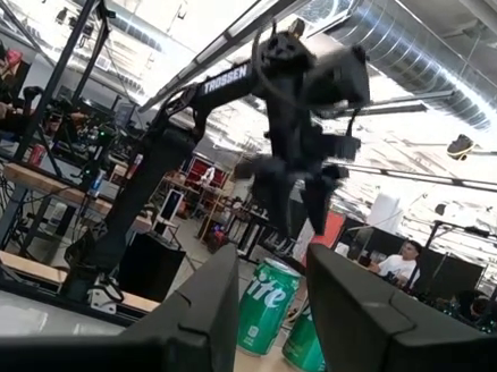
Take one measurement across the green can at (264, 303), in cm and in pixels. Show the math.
Real span ≈ 12.5 cm
Edges: (243, 351), (283, 264)
Span in the image = √((283 - 243)² + (351 - 264)²) = 96 px
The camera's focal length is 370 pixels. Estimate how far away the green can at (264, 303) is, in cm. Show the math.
Distance from the camera = focal length × real span / span in the image = 370 × 12.5 / 96 = 48.2 cm
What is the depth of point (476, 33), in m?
2.910
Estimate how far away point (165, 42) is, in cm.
461.4
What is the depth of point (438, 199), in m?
5.097
